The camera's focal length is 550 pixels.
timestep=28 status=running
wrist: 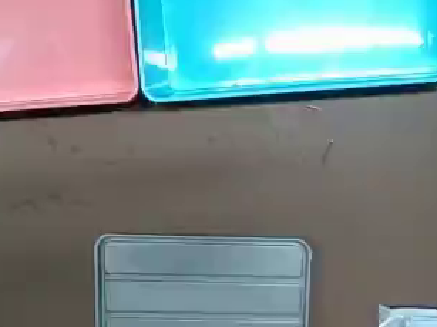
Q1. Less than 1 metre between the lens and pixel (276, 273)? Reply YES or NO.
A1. YES

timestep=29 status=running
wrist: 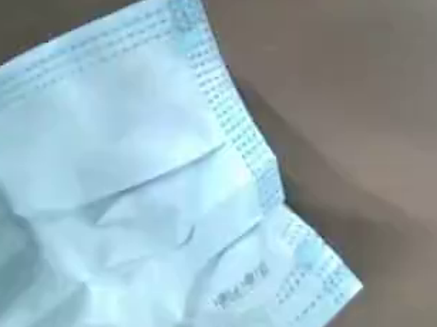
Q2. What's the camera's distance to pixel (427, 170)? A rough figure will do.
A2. About 0.15 metres

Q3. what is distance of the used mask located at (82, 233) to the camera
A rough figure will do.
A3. About 0.16 metres

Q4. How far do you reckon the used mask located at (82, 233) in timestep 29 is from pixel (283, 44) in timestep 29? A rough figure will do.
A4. About 0.08 metres

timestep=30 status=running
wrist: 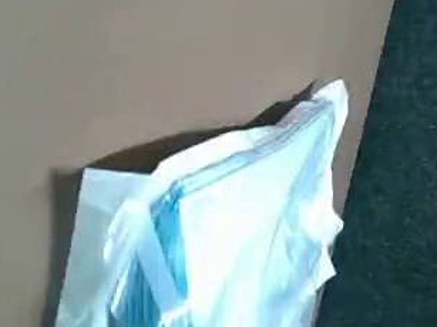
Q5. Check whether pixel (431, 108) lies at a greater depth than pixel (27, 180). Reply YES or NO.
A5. YES

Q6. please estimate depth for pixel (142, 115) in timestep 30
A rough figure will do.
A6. About 0.17 metres

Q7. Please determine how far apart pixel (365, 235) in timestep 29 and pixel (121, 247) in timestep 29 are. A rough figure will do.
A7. About 0.07 metres

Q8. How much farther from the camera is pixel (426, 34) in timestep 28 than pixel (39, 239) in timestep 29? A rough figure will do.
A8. 0.41 metres

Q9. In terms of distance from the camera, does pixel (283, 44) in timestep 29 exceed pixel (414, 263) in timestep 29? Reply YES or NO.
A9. NO

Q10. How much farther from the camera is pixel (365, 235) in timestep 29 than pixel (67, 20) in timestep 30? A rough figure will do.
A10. 0.04 metres

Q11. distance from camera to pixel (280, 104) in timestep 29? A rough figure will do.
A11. About 0.15 metres

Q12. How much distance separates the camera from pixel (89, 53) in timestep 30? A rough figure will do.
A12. About 0.14 metres

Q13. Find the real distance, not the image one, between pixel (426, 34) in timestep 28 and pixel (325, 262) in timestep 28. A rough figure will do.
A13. About 0.26 metres

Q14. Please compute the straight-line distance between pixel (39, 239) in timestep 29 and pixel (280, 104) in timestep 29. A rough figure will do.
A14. About 0.08 metres

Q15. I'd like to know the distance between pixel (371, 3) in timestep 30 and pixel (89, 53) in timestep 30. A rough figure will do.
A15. About 0.35 metres

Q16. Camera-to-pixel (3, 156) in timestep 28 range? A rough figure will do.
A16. About 0.61 metres

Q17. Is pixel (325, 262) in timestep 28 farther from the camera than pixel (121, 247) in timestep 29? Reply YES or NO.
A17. YES

